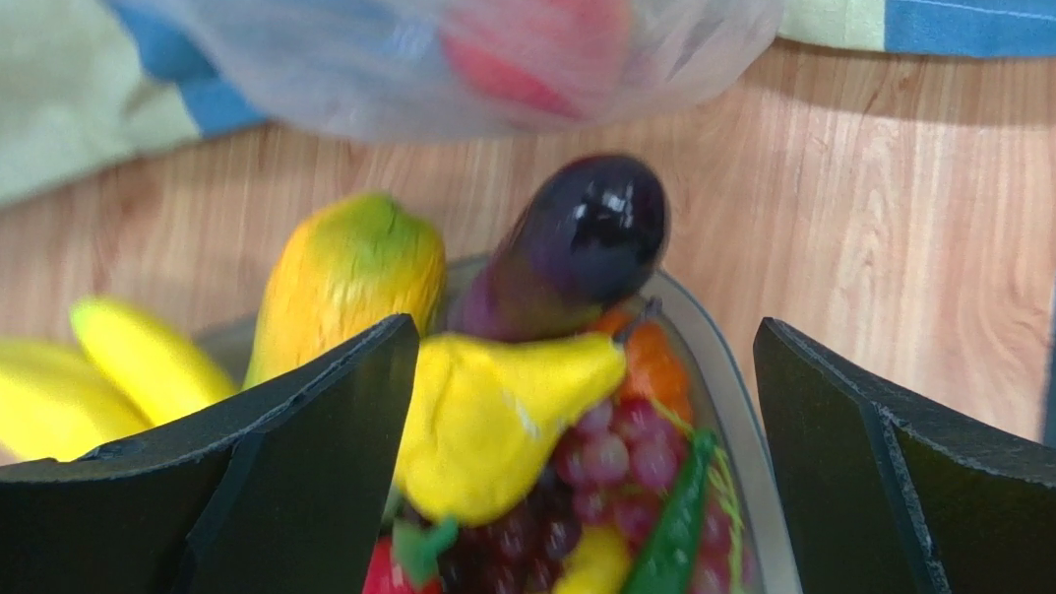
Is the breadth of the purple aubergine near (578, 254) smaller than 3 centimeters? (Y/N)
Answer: N
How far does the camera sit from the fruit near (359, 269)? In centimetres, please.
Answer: 22.7 centimeters
